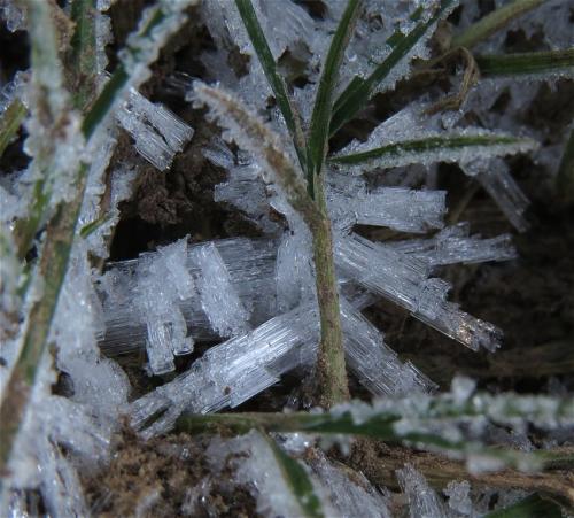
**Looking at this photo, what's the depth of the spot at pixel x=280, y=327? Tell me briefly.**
Around 5.8 in.

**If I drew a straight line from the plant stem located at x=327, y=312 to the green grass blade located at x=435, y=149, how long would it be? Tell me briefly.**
I get 1.0 in.

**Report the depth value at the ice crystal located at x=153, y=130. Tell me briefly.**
That's 6.0 in.

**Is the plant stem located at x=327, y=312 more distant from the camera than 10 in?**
no

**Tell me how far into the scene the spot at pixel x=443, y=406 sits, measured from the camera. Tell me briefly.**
It's roughly 4.8 in from the lens.

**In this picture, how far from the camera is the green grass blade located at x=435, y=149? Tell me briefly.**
Approximately 5.5 in.

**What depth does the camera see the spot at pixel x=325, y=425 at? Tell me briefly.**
Looks like 5.0 in.

